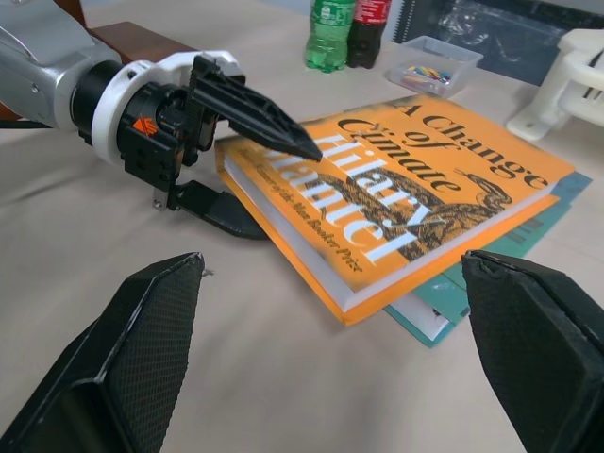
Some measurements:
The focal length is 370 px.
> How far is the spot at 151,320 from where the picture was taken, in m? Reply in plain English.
The distance between the lens and the spot at 151,320 is 0.070 meters.
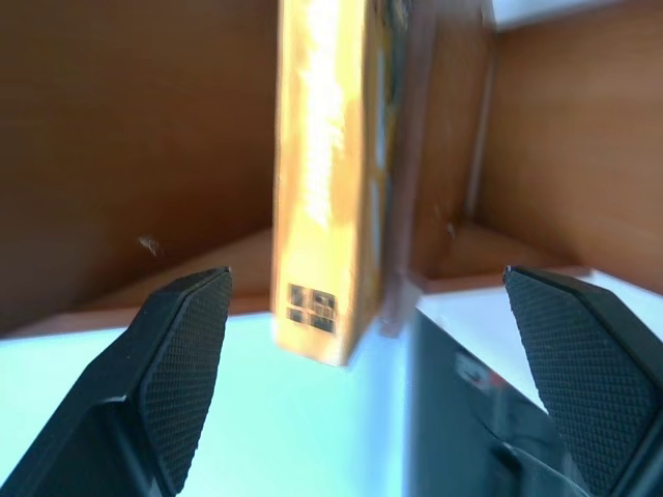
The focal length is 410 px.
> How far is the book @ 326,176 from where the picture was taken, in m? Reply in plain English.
The distance between the lens and the book @ 326,176 is 0.125 meters.
